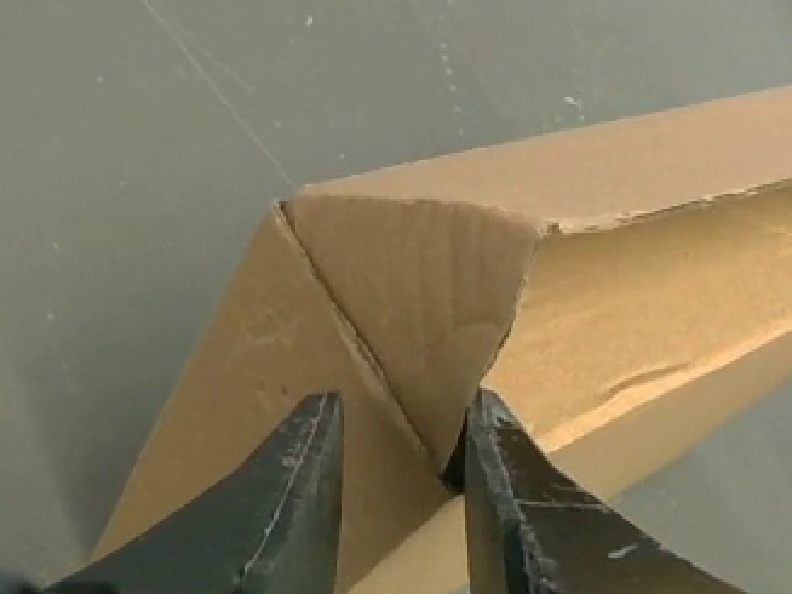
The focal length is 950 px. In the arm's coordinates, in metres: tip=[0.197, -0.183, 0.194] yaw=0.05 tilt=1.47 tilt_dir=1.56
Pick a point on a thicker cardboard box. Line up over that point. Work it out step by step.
Thicker cardboard box: pixel (635, 272)
Where the gripper would land: (384, 425)
Error right in the picture ≈ 0.055 m
Error up in the picture ≈ 0.045 m
Picture right, in the arm's axes = (cos(yaw), sin(yaw)) = (cos(0.05), sin(0.05)) = (0.999, 0.050)
Picture up, in the arm's axes = (-sin(yaw), cos(yaw)) = (-0.050, 0.999)
Move = error right × picture right + error up × picture up = 0.055 × (0.999, 0.050) + 0.045 × (-0.050, 0.999) = (0.053, 0.048) m
Goal = tip + move = (0.197, -0.183) + (0.053, 0.048) = (0.250, -0.135) m
Length of the move = √(0.053² + 0.048²) = 0.072 m
Lined up before the move (within 0.02 m)? 0.072 ≥ 0.02, so no
